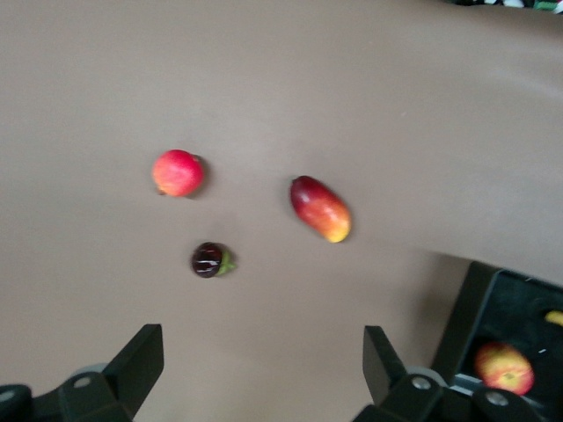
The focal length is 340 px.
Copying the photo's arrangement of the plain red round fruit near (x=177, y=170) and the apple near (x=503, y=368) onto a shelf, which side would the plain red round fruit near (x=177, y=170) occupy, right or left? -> Left.
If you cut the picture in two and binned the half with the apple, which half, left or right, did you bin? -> Right.
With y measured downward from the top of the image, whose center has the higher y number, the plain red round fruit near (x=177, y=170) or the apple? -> The apple.
